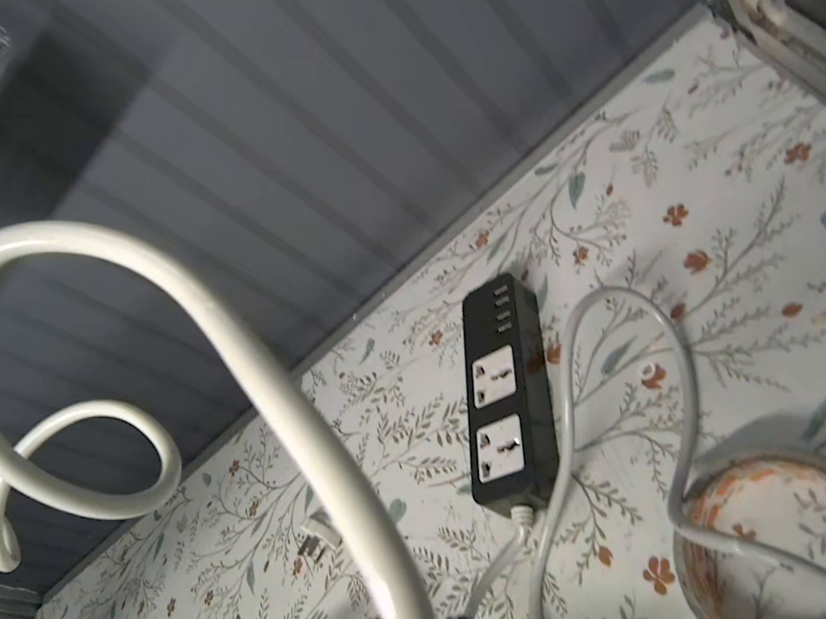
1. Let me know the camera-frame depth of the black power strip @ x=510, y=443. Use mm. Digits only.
372
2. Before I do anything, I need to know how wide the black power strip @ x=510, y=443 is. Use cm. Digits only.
5.6
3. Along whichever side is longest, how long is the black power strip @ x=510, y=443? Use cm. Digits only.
15.7
